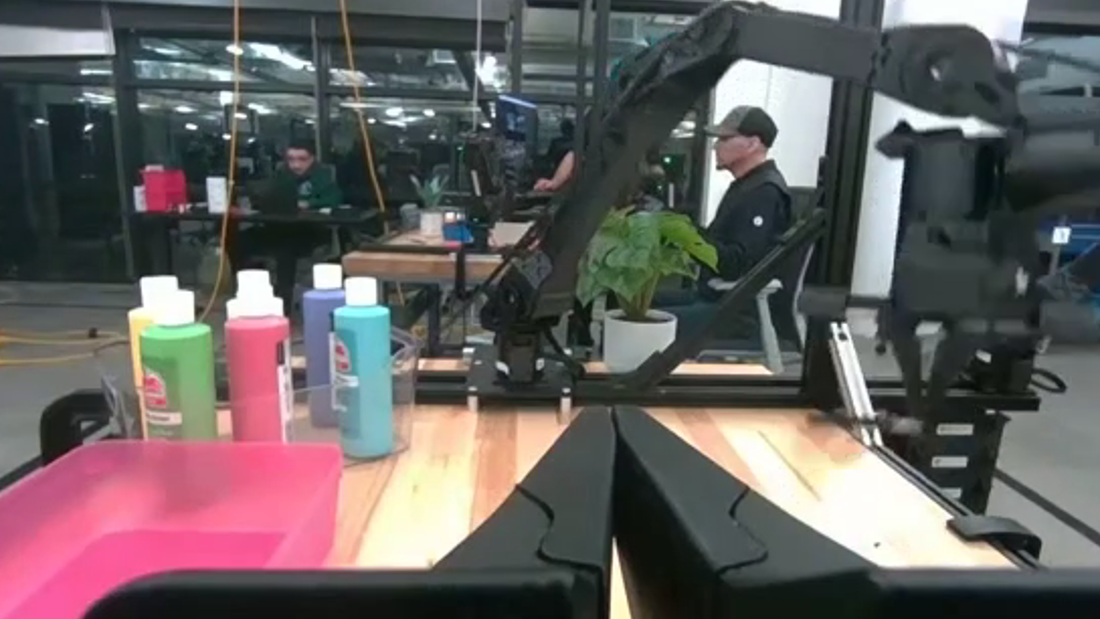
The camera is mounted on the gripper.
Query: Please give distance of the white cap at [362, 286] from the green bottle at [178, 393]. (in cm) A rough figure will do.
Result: About 18 centimetres
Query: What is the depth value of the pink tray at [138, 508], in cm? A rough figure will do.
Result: About 50 centimetres
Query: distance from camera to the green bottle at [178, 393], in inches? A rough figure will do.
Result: About 20 inches
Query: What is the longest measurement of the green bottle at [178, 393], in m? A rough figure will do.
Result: About 0.11 metres
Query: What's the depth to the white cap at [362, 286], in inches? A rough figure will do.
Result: About 24 inches
